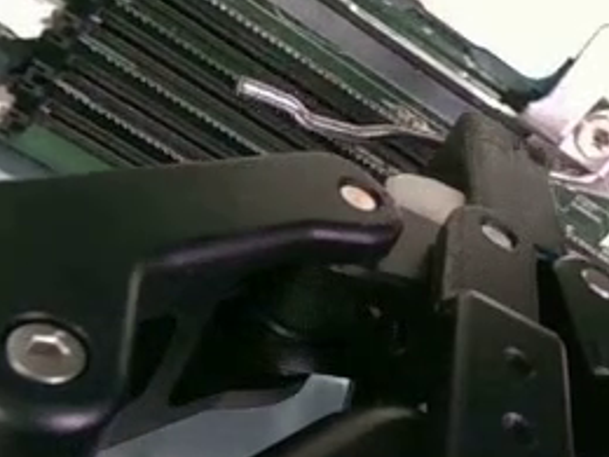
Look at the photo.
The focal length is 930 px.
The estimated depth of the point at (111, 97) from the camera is 17.6 centimeters.
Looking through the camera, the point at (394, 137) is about 17.6 centimeters away.
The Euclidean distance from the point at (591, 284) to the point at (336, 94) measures 7.1 centimeters.
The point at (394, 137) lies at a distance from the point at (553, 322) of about 7.0 centimeters.
